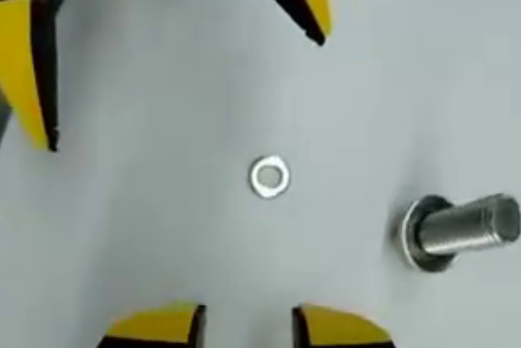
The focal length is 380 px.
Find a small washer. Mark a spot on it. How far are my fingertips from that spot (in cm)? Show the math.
Where the fingertips would meet: pixel (243, 314), depth ≈ 12.5 cm
Small washer: pixel (273, 162), depth ≈ 17.7 cm
Ahead = object depth - fingertip depth = 17.7 - 12.5 = 5.2 cm
Right of the fingertips ≈ 1.5 cm
Down from the fingertips ≈ -5.2 cm
Distance = sqrt(ahead^2 + right^2 + down^2) = sqrt(5.2^2 + 1.5^2 + (-5.2)^2) = 7.5 cm
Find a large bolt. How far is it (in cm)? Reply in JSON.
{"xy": [438, 231], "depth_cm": 13.7}
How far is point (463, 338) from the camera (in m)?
0.152
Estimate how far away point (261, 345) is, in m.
0.152
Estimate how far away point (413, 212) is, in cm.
15.6
